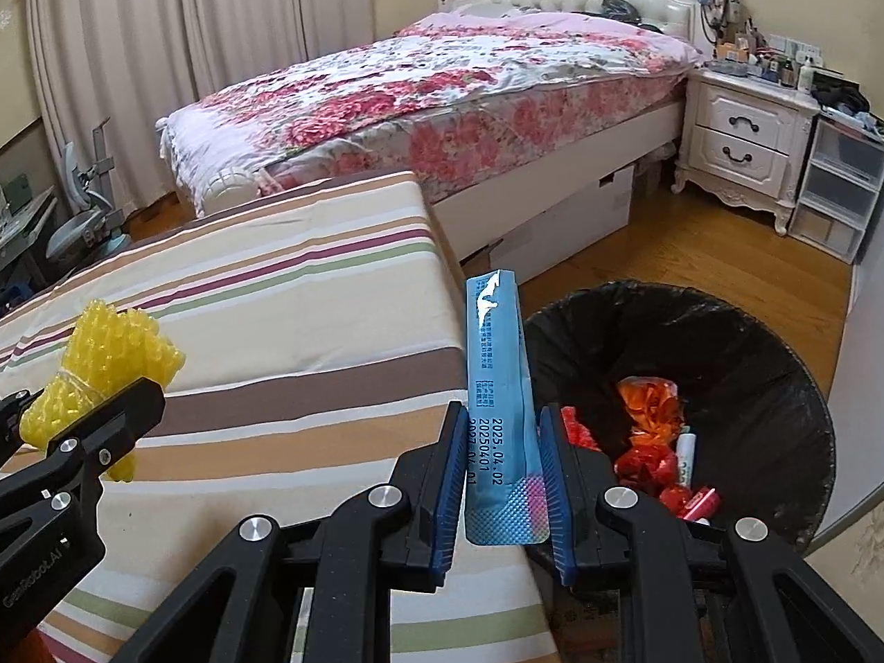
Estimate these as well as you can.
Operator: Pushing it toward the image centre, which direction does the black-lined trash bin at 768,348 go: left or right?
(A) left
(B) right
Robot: A
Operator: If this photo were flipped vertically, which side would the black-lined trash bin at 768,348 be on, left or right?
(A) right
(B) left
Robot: A
